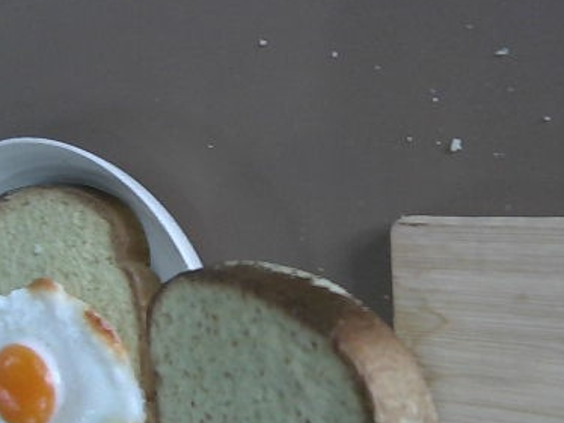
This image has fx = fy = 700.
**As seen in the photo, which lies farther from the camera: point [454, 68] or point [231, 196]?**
Point [231, 196]

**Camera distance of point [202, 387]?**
About 183 mm

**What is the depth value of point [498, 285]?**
About 228 mm

